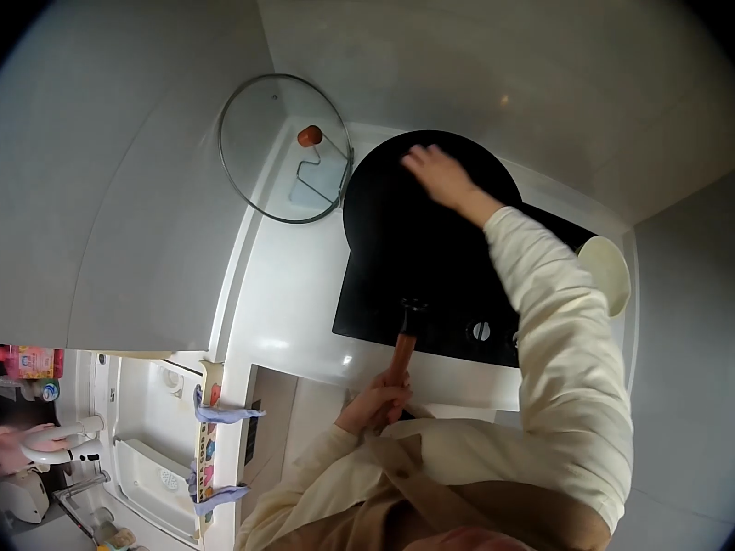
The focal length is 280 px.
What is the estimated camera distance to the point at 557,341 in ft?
0.841

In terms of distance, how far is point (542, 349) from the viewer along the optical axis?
272mm

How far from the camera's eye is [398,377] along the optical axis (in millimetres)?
433

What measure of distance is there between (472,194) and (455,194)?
0.026 meters

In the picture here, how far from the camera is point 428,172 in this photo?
412mm

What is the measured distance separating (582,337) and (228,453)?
68.3cm

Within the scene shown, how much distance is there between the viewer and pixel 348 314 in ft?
1.837

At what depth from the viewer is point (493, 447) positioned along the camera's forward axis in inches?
9.84

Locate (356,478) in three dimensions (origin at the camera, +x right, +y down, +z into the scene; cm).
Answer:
(-1.3, 24.3, 27.6)

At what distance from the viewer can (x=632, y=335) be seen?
0.561 m

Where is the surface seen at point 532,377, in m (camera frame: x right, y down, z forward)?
(0.192, 0.115, 0.271)

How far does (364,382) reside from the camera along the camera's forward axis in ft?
1.717

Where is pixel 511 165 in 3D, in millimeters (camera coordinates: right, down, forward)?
(353, -278, 598)

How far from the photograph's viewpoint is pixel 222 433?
1.651ft

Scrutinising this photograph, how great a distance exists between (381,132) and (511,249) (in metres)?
0.481
